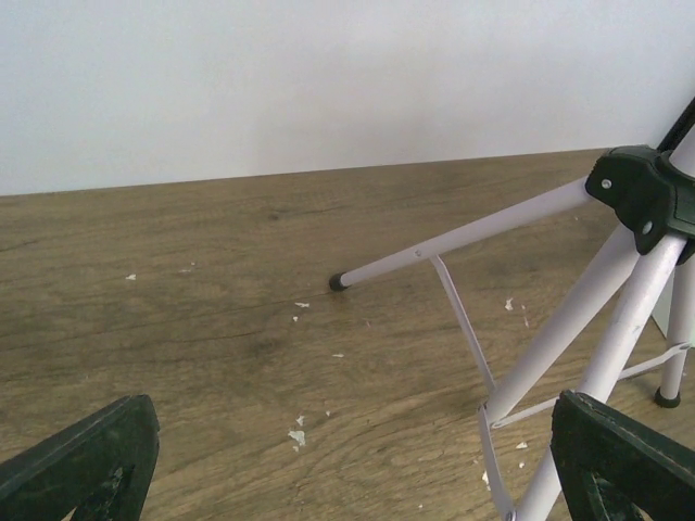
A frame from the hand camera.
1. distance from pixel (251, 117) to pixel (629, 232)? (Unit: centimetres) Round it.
45 cm
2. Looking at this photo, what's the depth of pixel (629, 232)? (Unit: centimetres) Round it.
25 cm
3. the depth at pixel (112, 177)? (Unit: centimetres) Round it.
54 cm
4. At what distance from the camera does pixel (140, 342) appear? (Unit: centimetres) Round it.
40 cm
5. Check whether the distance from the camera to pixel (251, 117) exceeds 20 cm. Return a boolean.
true
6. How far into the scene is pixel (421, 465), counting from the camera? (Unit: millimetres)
352 mm
